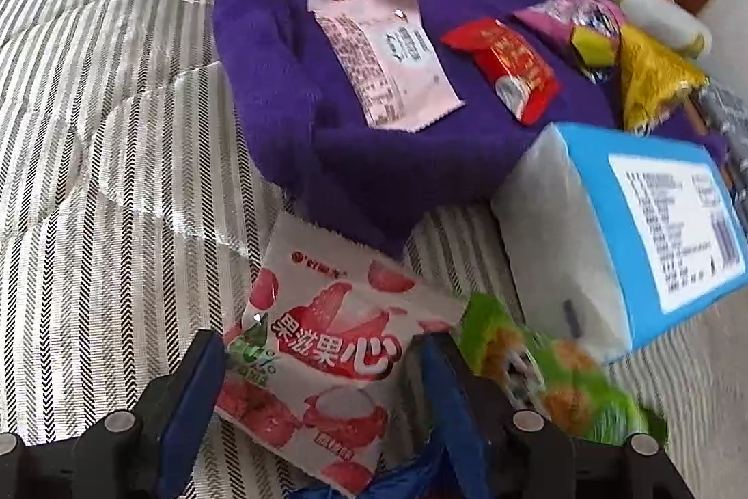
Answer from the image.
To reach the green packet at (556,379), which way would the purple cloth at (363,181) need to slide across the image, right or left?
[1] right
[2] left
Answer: [1]
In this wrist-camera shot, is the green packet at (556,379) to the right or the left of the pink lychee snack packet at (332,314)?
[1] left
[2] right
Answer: [2]
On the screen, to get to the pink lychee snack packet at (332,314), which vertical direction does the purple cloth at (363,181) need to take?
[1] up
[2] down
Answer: [2]
